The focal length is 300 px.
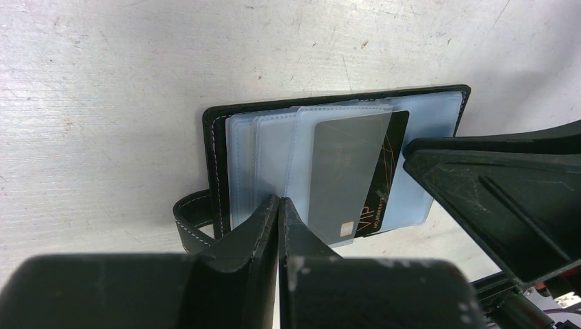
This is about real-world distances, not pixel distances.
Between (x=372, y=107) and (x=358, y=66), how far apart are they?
0.02 m

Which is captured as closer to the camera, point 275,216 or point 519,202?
point 275,216

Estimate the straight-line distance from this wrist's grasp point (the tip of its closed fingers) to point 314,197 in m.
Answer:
0.02

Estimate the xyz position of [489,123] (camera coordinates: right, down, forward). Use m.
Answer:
(0.144, -0.032, 0.211)

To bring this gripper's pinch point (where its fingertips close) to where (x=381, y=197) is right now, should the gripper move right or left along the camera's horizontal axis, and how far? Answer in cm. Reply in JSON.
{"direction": "right", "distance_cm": 6.2}

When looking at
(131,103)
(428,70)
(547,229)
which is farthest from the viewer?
(428,70)

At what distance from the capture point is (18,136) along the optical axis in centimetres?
10.1

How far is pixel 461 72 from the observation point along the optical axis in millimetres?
173

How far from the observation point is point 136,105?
0.11m

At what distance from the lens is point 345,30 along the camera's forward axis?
130mm

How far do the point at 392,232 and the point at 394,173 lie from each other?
79mm

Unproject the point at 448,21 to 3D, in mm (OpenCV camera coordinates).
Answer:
(81, -75, 150)

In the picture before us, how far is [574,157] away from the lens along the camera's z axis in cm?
12.7

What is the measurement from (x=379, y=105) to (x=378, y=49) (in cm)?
2.7

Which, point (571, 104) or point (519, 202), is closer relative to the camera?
point (519, 202)

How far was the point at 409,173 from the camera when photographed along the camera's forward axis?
0.16m

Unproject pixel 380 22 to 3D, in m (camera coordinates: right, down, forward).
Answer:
(0.042, -0.066, 0.135)

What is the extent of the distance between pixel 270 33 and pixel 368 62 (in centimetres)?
5.2

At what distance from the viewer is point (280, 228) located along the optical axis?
3.90 inches

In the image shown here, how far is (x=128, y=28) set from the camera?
0.322ft

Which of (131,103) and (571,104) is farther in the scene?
(571,104)

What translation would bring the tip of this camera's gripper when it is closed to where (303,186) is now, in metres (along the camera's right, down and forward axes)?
(0.012, -0.007, 0.004)

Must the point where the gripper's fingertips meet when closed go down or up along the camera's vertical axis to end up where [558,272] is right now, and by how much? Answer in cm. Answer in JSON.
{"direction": "down", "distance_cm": 3.1}

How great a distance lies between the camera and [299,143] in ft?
0.46

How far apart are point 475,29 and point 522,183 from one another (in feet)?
0.28

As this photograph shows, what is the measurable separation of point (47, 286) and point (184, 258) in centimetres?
1.4

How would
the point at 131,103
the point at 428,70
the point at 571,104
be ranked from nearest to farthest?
the point at 131,103 < the point at 428,70 < the point at 571,104
